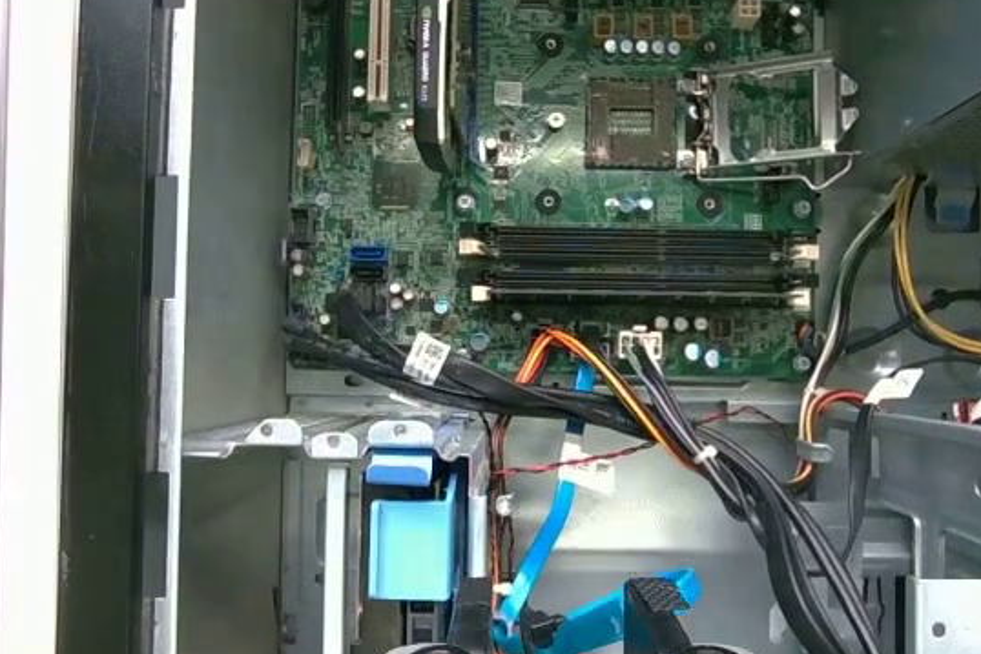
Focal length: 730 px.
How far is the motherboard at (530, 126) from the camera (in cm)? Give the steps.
True span ≈ 24.1 cm
Edge pixels: (295, 118), (816, 136)
Span in pixels = √((816 - 295)² + (136 - 118)²) = 521 px
Depth = focal length · true span / span in pixels = 730 · 24.1 / 521 = 33.8 cm
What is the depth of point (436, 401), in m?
0.277
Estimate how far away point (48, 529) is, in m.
0.352
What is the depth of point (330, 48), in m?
0.336
